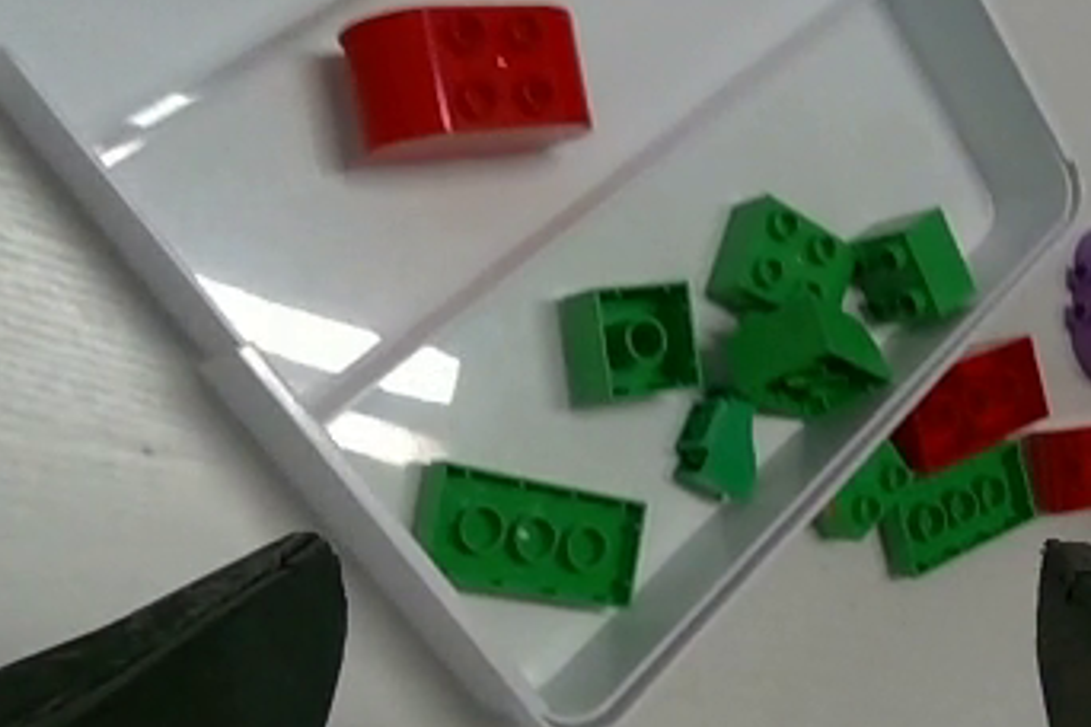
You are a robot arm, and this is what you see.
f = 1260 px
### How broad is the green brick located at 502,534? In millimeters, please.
31 millimetres

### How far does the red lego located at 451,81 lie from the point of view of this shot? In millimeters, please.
307 millimetres

